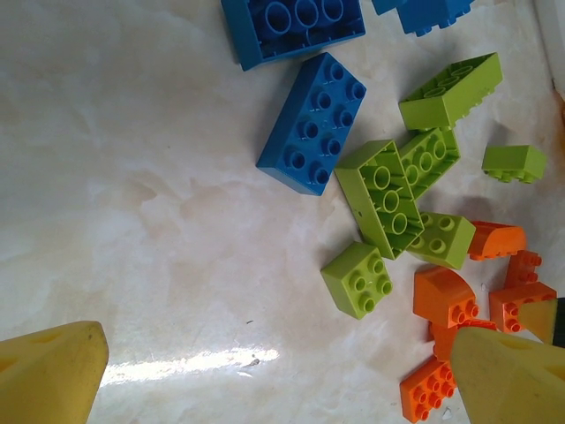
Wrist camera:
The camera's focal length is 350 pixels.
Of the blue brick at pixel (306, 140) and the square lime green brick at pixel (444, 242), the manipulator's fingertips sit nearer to the blue brick.
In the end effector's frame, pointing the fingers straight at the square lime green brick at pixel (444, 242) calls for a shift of 10.7 cm right and 4.2 cm down.
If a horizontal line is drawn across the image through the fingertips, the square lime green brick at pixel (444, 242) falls above it.
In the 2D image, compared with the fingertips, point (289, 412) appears lower.
